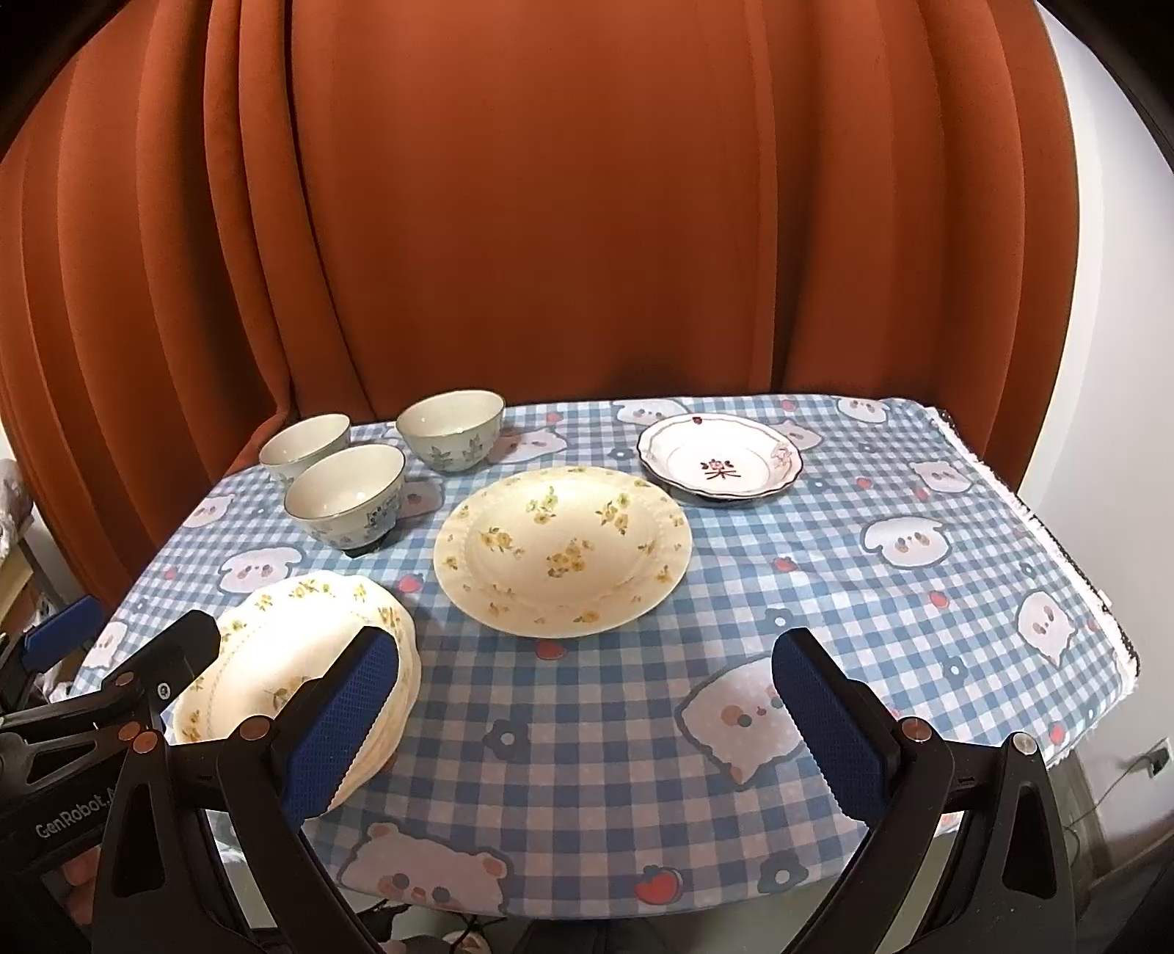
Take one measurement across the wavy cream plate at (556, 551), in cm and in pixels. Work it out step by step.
Physical size ~ 20.2 cm
Edge pixels: (434, 552), (690, 552)
Size in pixels = 690 - 434 = 256 px
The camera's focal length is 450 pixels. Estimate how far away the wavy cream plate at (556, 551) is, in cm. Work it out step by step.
Distance = focal length * physical size / size in pixels = 450 * 20.2 / 256 = 35.5 cm
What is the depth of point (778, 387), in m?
0.643
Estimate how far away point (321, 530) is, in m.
0.339
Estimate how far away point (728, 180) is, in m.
0.434
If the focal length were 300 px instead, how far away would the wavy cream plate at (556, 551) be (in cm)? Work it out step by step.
Distance = focal length * physical size / size in pixels = 300 * 20.2 / 256 = 23.7 cm
